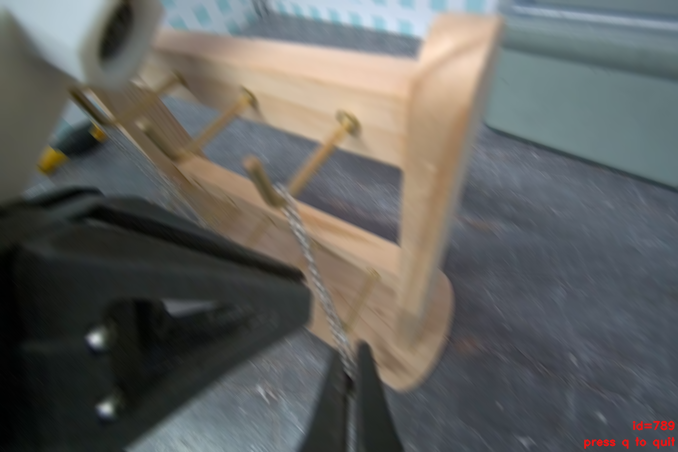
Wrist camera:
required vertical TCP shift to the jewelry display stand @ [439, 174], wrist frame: up: 0.07 meters
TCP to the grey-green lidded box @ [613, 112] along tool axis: 0.17 meters
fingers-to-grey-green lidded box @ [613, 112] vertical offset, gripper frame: up: 0.06 meters
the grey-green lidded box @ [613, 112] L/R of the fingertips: right
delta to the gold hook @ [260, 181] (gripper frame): left: 0.02 meters, up: 0.07 meters and back: 0.01 meters
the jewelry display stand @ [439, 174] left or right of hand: right
